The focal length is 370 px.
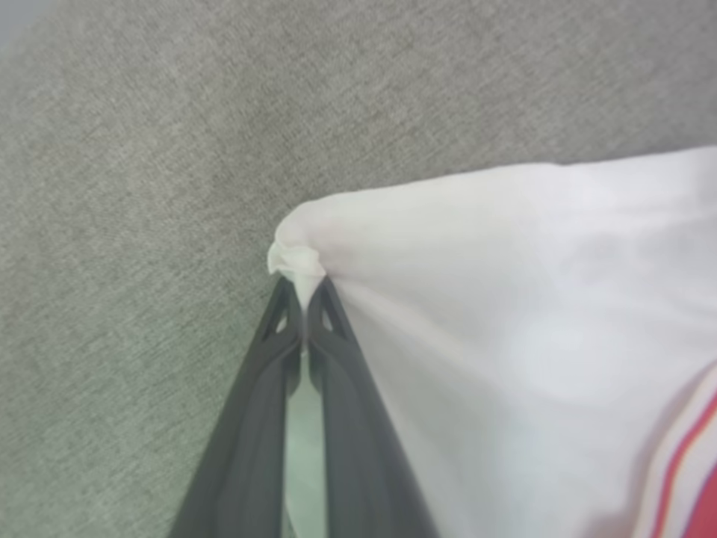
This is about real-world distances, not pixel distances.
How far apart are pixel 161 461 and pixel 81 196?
2.80 inches

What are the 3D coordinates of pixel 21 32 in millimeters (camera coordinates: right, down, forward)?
(-87, -61, 79)

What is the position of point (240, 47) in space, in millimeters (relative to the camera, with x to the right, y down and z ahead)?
(-28, -53, 82)

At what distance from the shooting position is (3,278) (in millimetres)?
83

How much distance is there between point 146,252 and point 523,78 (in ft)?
0.33

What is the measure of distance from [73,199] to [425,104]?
9.1cm

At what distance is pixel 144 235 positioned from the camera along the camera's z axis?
0.08 metres

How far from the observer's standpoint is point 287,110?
8.7 cm

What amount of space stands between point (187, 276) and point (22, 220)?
0.05m

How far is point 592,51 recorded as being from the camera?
0.09m

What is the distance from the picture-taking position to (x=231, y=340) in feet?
0.29

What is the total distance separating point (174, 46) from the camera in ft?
0.27

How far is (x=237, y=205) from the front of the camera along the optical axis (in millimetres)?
86

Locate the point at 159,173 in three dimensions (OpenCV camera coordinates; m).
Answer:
(-0.048, -0.023, 0.083)

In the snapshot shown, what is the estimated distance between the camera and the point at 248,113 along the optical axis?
0.279ft

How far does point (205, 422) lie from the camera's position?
9.0 centimetres

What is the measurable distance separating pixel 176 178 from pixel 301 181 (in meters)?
0.03

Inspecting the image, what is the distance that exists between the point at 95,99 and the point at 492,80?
0.10 m
